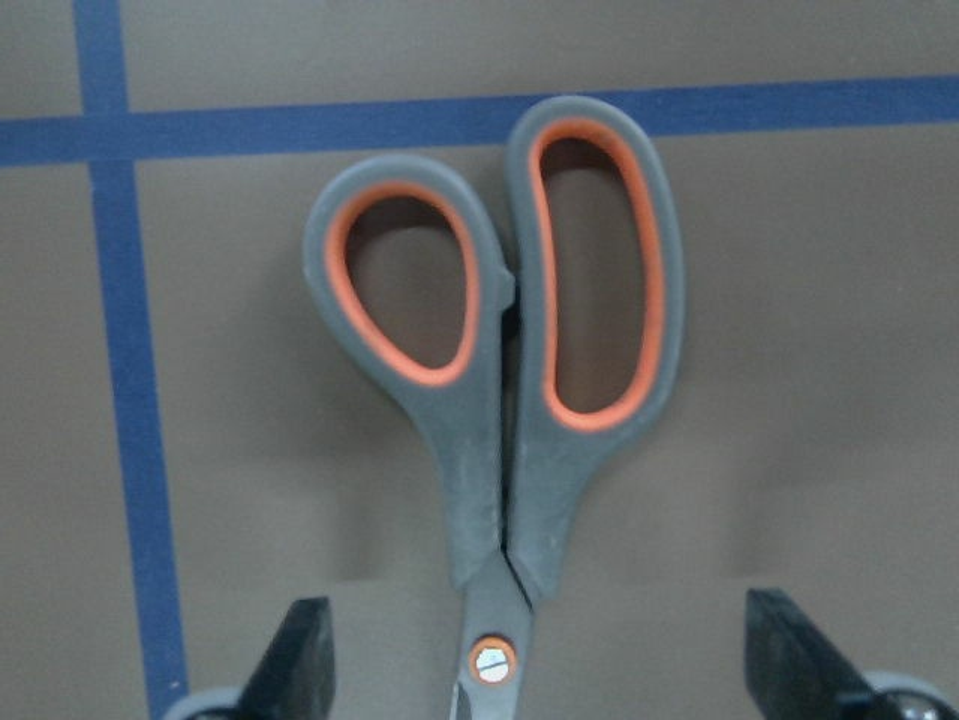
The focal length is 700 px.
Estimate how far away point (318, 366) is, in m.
0.156
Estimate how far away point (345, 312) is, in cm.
14.9
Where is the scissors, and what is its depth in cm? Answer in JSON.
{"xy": [507, 543], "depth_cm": 15.1}
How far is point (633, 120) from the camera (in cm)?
15.1
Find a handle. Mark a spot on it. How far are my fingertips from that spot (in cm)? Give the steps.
Where the fingertips would meet: pixel (534, 613), depth ~ 16.0 cm
Handle: pixel (564, 443), depth ~ 14.6 cm
Ahead = object depth - fingertip depth = 14.6 - 16.0 = -1.4 cm
Right of the fingertips ~ 0.5 cm
Down from the fingertips ~ -4.1 cm
Total distance = sqrt(ahead**2 + right**2 + down**2) = sqrt((-1.4)**2 + 0.5**2 + (-4.1)**2) = 4.4 cm
